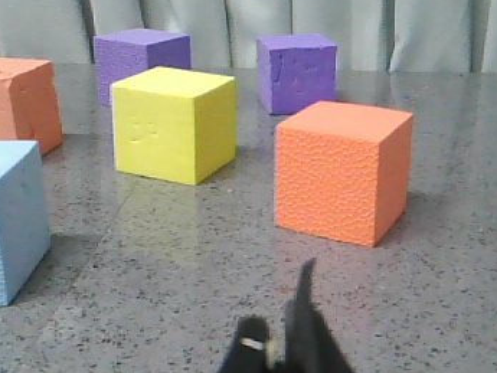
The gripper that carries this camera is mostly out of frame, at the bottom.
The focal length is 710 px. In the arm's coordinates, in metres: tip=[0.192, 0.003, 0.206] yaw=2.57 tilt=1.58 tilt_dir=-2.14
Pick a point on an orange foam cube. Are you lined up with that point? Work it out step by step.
Orange foam cube: at (342, 151)
Going straight down, the gripper lands: below the picture
Error right in the picture ≈ 0.031 m
Error up in the picture ≈ 0.249 m
Picture right, in the arm's axes = (cos(yaw), sin(yaw)) = (cos(2.57), sin(2.57)) = (-0.841, 0.541)
Picture up, in the arm's axes = (-sin(yaw), cos(yaw)) = (-0.541, -0.841)
Move = error right × picture right + error up × picture up = 0.031 × (-0.841, 0.541) + 0.249 × (-0.541, -0.841) = (-0.161, -0.193) m
Goal = tip + move = (0.192, 0.003) + (-0.161, -0.193) = (0.031, -0.190) m
Length of the move = √((-0.161)² + (-0.193)²) = 0.251 m
Lined up (within 0.02 m)? 0.251 ≥ 0.02, so no
